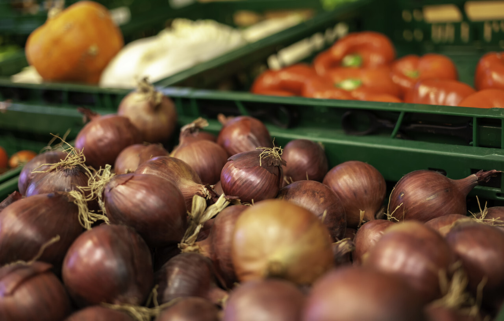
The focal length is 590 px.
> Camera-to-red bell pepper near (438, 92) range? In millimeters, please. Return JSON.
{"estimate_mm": 662}
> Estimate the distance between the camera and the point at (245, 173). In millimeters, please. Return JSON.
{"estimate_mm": 463}
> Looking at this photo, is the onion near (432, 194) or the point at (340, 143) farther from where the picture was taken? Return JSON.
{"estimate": "point at (340, 143)"}
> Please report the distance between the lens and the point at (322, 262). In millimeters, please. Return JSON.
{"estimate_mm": 373}
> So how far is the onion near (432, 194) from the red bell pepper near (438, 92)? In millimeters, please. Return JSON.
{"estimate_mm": 228}
